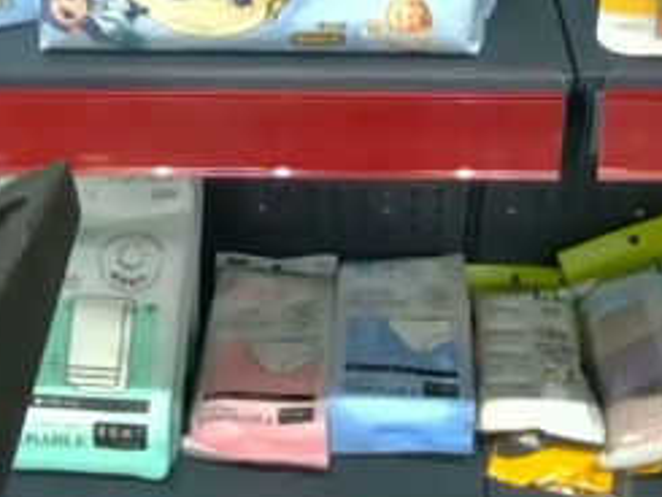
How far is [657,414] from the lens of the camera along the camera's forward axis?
67.4cm

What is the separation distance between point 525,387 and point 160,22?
0.451m

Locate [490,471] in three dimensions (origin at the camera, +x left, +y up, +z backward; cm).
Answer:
(-12.4, -17.5, -69.8)

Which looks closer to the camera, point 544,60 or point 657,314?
point 544,60

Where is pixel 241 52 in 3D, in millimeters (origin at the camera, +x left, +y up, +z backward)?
(41, 88, -395)

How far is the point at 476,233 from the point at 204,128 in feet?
1.548

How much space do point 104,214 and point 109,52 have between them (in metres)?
0.335

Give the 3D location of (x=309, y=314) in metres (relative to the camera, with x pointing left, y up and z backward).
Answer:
(0.020, -0.056, -0.764)

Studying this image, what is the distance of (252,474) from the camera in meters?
0.701

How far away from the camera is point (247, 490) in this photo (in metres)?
0.694

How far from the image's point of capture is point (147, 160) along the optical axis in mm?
391

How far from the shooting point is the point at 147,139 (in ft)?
1.271

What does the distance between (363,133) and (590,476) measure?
42.0 centimetres

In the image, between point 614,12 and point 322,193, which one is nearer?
point 614,12

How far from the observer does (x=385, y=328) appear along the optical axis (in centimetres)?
75.1

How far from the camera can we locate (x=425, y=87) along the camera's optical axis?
37.8 cm

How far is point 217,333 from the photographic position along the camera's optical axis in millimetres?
757

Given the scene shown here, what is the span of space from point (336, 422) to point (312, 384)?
0.037m

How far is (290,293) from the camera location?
781 mm

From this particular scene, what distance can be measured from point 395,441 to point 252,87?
397 mm

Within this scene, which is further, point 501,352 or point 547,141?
point 501,352
